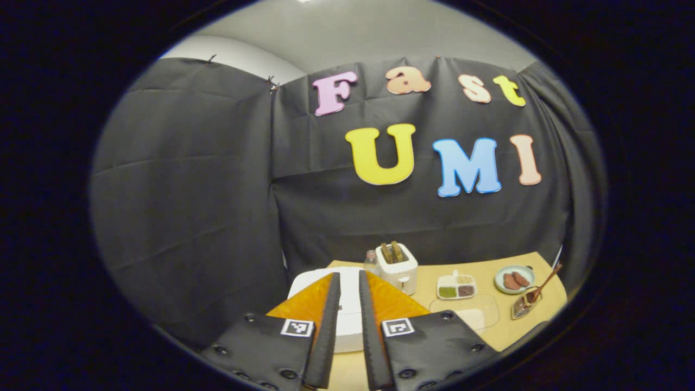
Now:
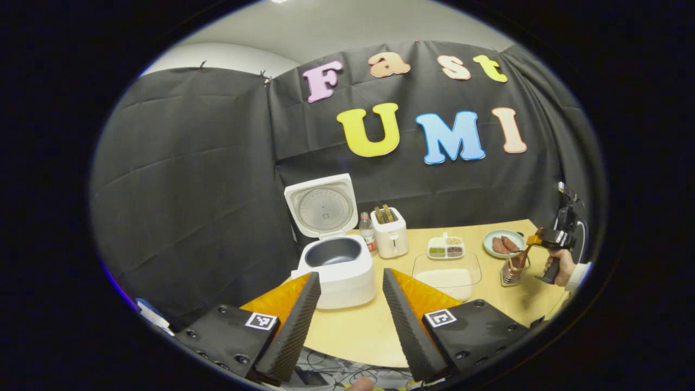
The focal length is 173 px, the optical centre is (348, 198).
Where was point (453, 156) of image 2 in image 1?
[468, 189]
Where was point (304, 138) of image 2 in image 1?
[306, 156]
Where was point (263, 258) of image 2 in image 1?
[247, 284]
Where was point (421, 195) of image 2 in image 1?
[431, 229]
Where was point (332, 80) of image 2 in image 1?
[344, 93]
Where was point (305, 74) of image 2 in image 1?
[315, 83]
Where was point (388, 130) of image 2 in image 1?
[402, 155]
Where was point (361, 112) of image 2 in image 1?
[374, 132]
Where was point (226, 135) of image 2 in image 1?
[221, 142]
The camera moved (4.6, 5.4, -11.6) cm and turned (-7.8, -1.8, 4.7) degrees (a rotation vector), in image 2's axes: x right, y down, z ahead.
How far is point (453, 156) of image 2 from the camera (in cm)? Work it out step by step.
Same point in image 1: (468, 189)
Lens distortion: too large to triangulate
Estimated depth ~ 80.3 cm
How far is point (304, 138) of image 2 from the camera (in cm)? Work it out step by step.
Same point in image 1: (306, 156)
Lens distortion: too large to triangulate
Estimated depth ~ 107.8 cm
